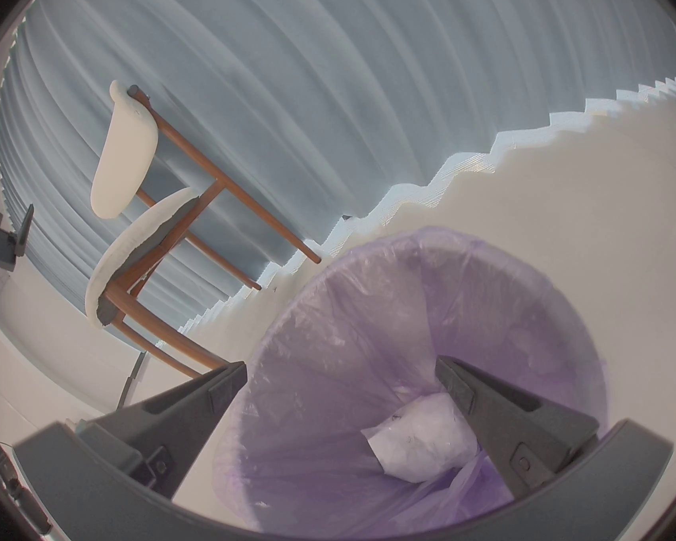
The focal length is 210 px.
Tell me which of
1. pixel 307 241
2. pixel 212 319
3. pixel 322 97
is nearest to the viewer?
pixel 322 97

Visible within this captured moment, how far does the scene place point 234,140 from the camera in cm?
46.8

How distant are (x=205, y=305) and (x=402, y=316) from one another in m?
1.215

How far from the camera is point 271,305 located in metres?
0.730

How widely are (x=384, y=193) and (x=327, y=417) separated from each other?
1.999ft

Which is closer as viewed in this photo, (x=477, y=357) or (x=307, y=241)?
(x=477, y=357)

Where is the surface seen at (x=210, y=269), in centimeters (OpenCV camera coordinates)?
(-57.0, -0.1, 84.1)

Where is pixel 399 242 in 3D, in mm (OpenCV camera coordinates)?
(42, -19, 136)

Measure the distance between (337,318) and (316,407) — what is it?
93 mm

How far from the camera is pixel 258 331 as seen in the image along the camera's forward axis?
684mm

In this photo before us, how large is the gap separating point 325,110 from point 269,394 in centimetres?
58.9

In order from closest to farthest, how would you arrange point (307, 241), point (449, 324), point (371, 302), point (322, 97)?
point (449, 324)
point (371, 302)
point (322, 97)
point (307, 241)

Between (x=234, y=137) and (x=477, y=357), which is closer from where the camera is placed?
(x=477, y=357)

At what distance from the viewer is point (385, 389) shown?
213 mm

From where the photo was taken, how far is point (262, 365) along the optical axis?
0.170 m

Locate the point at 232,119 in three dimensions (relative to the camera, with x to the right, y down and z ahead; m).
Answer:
(-0.291, -0.406, 0.445)

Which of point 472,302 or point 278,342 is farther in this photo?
point 278,342

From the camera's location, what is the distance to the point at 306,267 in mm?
746

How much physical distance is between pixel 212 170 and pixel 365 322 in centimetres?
54.4

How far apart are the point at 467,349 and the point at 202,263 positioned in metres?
0.974

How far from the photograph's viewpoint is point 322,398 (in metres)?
0.185

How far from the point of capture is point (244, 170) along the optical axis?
521 millimetres

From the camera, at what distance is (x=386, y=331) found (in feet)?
0.577
